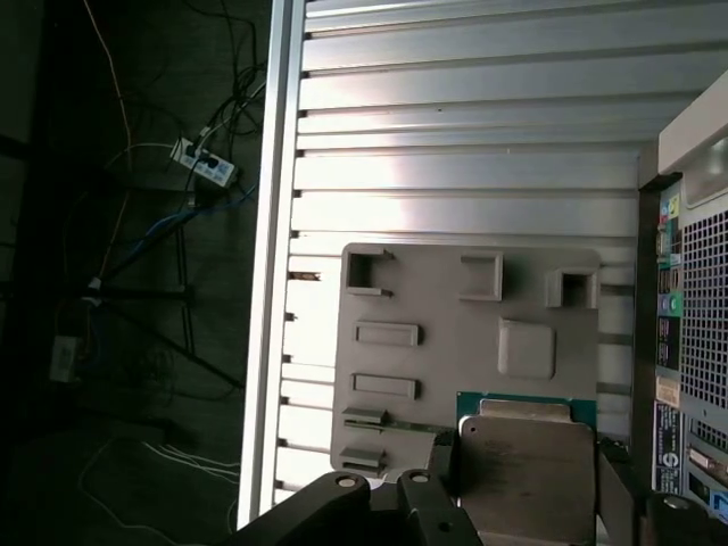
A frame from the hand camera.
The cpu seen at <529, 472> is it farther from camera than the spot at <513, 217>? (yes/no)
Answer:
no
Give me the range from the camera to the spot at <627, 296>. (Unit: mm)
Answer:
339 mm
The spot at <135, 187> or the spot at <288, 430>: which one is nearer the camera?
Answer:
the spot at <288, 430>
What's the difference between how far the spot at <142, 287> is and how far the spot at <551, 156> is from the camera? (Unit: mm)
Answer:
910 mm
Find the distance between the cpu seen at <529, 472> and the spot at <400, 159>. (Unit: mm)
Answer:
301 mm
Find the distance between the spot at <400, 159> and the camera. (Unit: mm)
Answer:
393 mm
